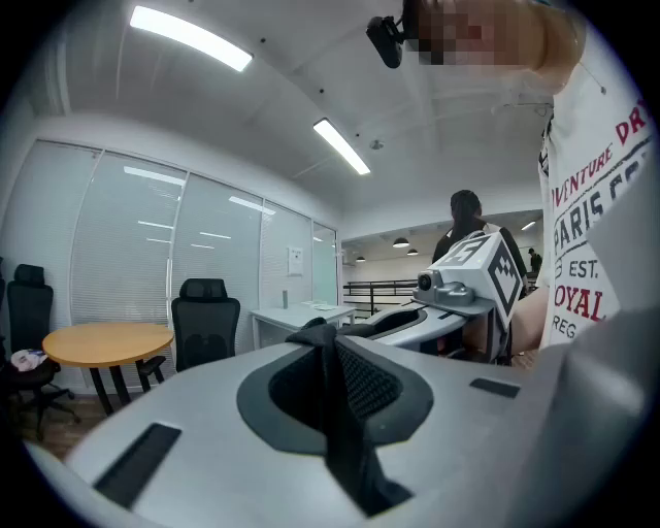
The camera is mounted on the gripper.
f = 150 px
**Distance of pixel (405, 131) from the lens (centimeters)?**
about 210.7 cm

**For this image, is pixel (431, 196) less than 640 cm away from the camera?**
yep

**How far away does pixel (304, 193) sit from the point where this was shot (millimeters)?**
about 2889 mm

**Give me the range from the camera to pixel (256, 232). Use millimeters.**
about 2017 mm

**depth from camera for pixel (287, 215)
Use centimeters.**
about 249.7 cm

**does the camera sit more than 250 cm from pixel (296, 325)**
nope

